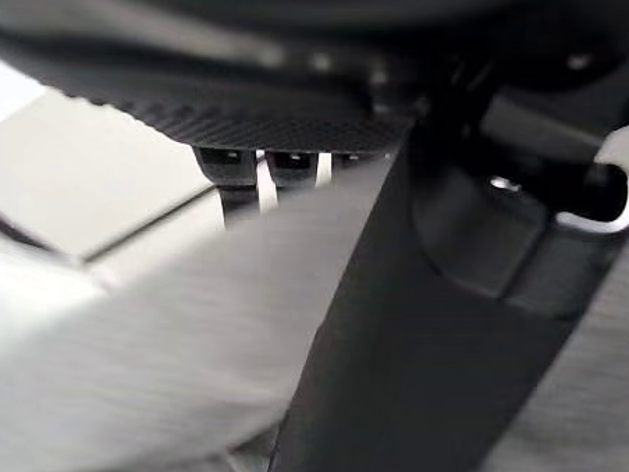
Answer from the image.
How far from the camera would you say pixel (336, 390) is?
7.2 cm
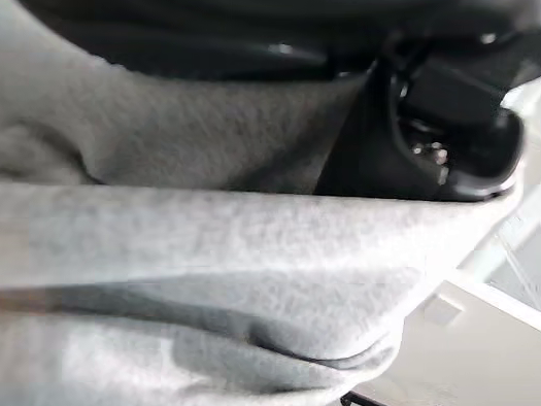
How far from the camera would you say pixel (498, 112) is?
5.7 cm
